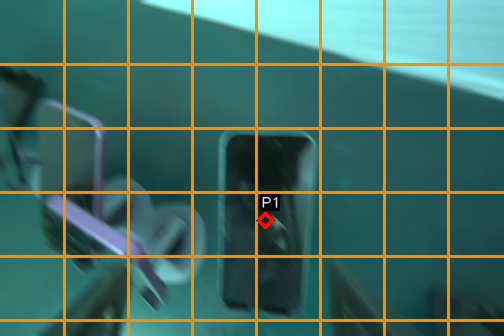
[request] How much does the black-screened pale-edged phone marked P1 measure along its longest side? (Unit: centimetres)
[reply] 14.9 cm
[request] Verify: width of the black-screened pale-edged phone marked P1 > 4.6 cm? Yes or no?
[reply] yes
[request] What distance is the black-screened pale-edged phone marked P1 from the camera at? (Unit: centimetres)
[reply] 19.0 cm
